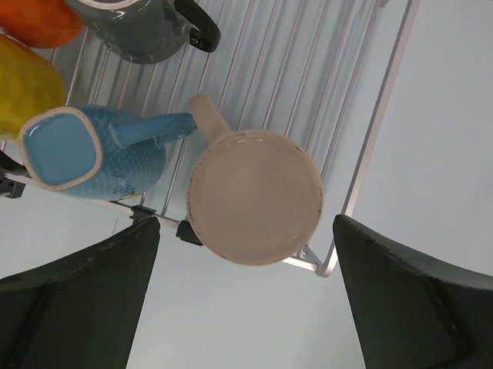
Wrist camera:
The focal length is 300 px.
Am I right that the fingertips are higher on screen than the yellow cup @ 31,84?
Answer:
No.
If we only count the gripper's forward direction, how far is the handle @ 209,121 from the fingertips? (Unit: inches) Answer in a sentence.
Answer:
Moving straight along its axis, the tool tip reaches the level of the handle @ 209,121 after 3.8 inches.
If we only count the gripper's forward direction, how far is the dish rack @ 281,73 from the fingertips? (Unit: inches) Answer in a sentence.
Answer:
Moving straight along its axis, the tool tip reaches the level of the dish rack @ 281,73 after 8.8 inches.
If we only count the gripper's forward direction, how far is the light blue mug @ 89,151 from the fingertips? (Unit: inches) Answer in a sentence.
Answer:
Moving straight along its axis, the tool tip reaches the level of the light blue mug @ 89,151 after 2.2 inches.
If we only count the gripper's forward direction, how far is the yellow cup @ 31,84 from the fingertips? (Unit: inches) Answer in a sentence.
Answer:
Moving straight along its axis, the tool tip reaches the level of the yellow cup @ 31,84 after 5.3 inches.
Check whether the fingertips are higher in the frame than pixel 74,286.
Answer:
Yes.
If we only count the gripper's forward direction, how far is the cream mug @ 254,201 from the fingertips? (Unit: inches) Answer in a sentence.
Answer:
Moving straight along its axis, the tool tip reaches the level of the cream mug @ 254,201 after 0.6 inches.
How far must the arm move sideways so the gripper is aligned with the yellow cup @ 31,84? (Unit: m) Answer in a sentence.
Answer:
The left-right offset of the yellow cup @ 31,84 with respect to the end effector is 0.173 meters to the left.
